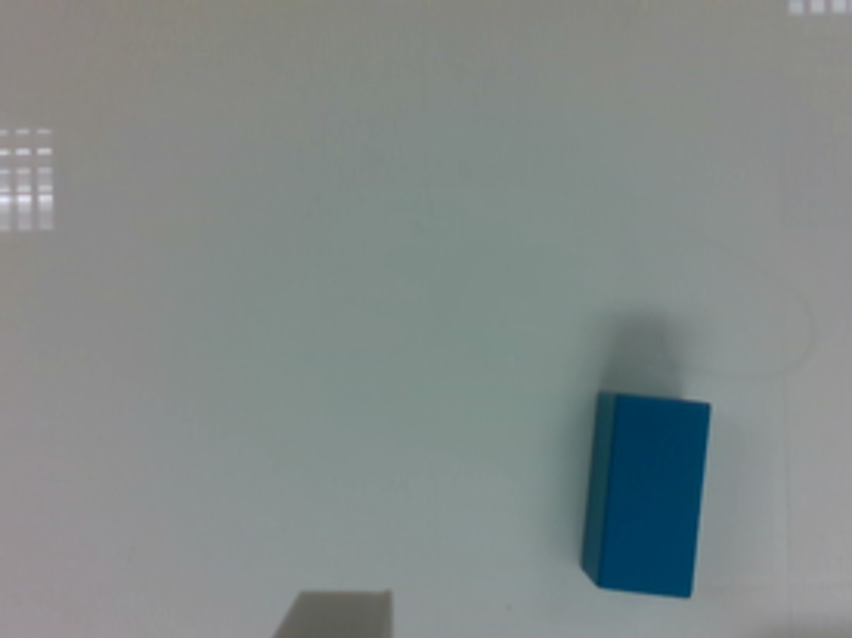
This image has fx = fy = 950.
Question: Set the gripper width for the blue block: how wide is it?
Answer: Measured across, the blue block comes to 3.5 centimeters.

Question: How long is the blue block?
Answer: From one end to the other, the blue block is roughly 5.9 centimeters.

